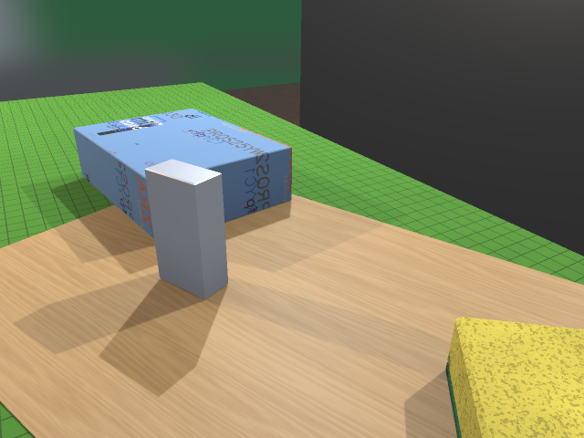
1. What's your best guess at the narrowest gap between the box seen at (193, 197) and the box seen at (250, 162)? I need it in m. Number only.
0.038
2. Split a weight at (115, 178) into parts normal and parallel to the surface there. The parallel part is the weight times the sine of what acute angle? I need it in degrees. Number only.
90
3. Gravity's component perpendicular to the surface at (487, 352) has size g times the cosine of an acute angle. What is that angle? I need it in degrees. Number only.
0
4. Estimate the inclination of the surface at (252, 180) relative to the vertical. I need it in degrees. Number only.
0
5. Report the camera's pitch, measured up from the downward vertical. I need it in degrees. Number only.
63
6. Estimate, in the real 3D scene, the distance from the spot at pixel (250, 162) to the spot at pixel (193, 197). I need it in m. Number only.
0.131
